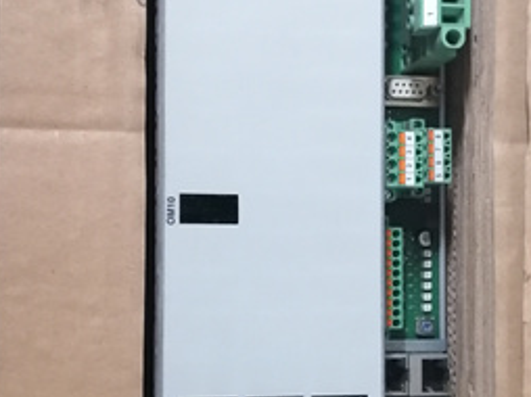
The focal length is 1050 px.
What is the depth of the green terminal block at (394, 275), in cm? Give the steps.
Edges: (394, 226), (394, 335)
Real size ≈ 4.3 cm
Size in pixels = 335 − 226 = 109 px
Depth = focal length × real size ÷ size in pixels = 1050 × 4.3 ÷ 109 = 41.4 cm
